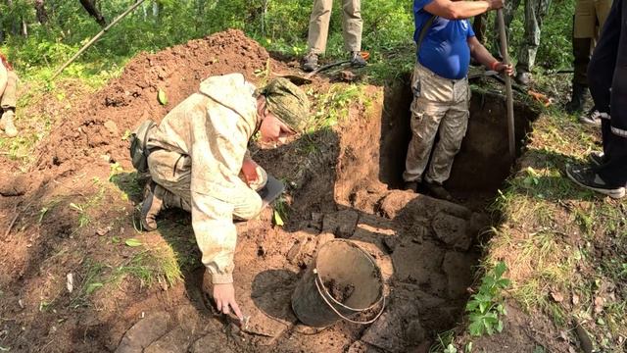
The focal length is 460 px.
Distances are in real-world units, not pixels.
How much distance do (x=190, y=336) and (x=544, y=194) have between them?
292cm

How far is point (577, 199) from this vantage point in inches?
144

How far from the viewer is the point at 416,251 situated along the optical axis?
4168mm

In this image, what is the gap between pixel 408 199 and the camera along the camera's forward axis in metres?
4.77

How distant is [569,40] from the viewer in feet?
24.0

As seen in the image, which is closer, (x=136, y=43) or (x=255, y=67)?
(x=255, y=67)

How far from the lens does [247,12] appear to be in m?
8.95

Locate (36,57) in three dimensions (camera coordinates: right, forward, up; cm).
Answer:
(-433, 724, 186)

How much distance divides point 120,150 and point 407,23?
5.58 metres

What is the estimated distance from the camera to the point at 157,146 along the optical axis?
132 inches

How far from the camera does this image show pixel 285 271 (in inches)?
148

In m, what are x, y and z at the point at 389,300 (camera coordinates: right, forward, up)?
(0.59, 3.59, -0.96)

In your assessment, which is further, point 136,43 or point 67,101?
point 136,43

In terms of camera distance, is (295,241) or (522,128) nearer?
(295,241)

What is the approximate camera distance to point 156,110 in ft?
16.2

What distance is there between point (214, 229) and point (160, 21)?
8856 mm

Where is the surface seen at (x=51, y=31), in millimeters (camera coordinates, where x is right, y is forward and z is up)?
(-5205, 9195, 2870)

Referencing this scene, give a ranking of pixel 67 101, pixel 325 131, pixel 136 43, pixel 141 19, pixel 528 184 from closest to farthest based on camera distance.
pixel 528 184 < pixel 325 131 < pixel 67 101 < pixel 136 43 < pixel 141 19

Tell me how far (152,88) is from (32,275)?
7.55ft

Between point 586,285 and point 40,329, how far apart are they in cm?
369

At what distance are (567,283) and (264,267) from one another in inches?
87.1

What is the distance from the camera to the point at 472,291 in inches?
122

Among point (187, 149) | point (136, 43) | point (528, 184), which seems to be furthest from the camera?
point (136, 43)
